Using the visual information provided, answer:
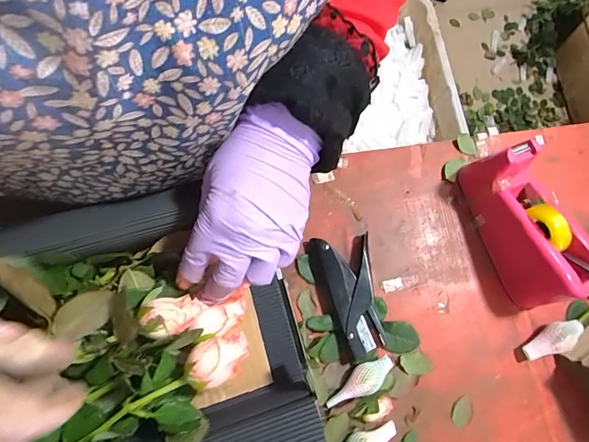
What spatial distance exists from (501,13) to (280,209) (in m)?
1.746

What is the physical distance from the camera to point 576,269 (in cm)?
39.4

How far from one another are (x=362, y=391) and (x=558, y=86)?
164.0cm

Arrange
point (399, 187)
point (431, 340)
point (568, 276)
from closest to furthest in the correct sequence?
point (568, 276)
point (431, 340)
point (399, 187)

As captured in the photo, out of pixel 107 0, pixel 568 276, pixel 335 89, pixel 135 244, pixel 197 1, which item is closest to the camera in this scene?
pixel 107 0

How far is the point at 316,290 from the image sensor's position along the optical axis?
477mm

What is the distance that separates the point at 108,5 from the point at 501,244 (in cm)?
47.2

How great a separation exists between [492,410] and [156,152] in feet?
1.550

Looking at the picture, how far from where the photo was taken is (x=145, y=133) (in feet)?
0.830

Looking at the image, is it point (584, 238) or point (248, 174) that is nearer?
point (248, 174)

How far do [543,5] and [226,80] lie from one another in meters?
1.896

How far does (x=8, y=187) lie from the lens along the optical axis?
31.8 centimetres

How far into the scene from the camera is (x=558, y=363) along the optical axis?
45.9 cm

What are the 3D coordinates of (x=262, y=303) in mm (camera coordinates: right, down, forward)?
(-28, 76, 355)

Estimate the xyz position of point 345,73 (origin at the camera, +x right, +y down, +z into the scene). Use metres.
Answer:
(0.036, -0.103, 0.265)

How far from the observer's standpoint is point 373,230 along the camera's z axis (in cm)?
49.8

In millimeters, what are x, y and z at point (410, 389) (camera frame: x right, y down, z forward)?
(142, 205, 451)

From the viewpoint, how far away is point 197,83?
21.5cm

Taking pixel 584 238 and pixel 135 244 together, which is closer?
pixel 135 244

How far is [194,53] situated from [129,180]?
143mm

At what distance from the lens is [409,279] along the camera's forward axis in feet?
1.589

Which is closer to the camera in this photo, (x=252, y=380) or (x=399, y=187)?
(x=252, y=380)

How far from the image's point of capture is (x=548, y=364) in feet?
1.534
